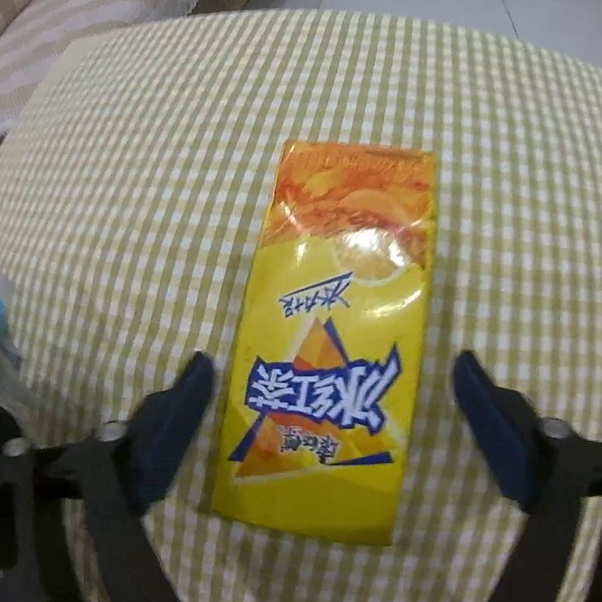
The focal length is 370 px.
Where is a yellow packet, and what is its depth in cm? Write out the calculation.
Location: (324, 375)
Opposite edges: (241, 323), (420, 354)
Size in the image = √((420 - 241)² + (354 - 323)²) = 182 px
Real size ≈ 5.4 cm
Depth = focal length × real size / size in the image = 370 × 5.4 / 182 = 11.0 cm
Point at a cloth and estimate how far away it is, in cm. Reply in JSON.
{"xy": [119, 206], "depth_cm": 17.0}
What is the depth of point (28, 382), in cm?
13.9
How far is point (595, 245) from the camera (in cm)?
14.6
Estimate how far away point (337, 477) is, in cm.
8.9
